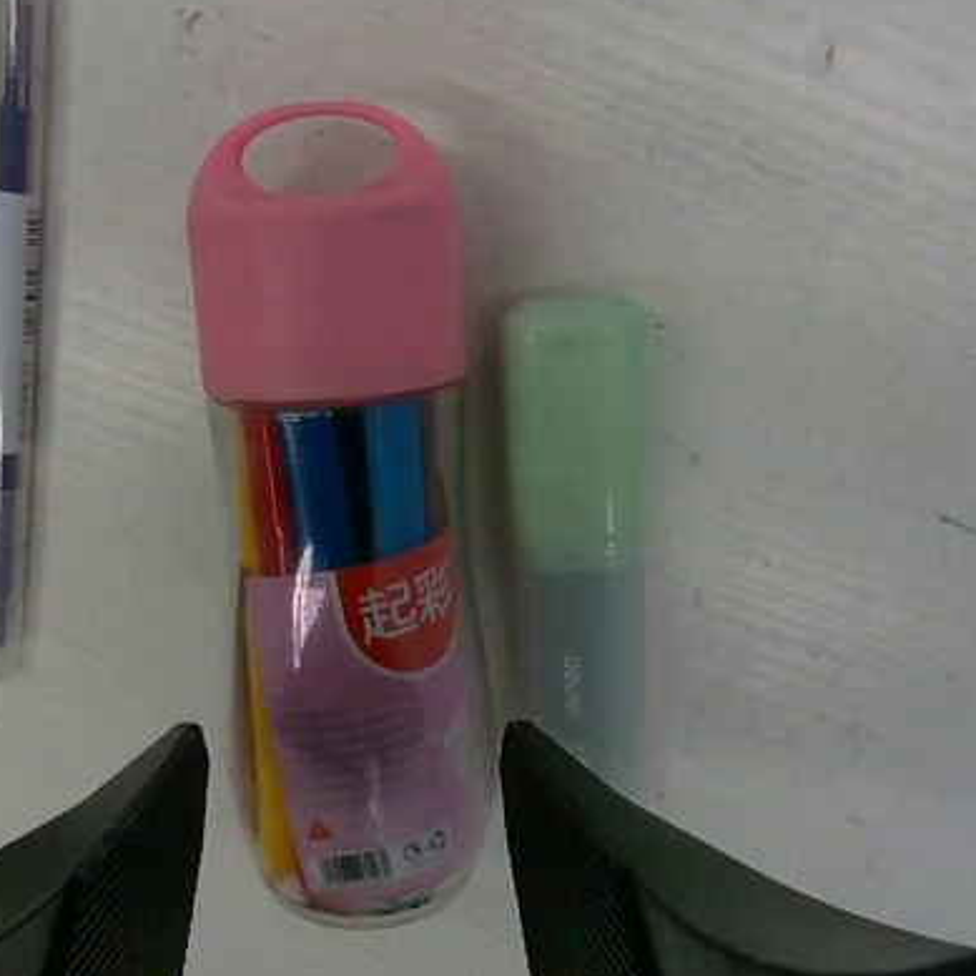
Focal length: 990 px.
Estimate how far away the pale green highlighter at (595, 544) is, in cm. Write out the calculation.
Real size ~ 2.3 cm
Edge pixels: (510, 544), (646, 544)
Size in the image = 646 - 510 = 136 px
Depth = focal length * real size / size in the image = 990 * 2.3 / 136 = 16.7 cm
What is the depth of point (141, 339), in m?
0.186
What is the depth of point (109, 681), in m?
0.217
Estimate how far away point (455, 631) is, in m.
0.163
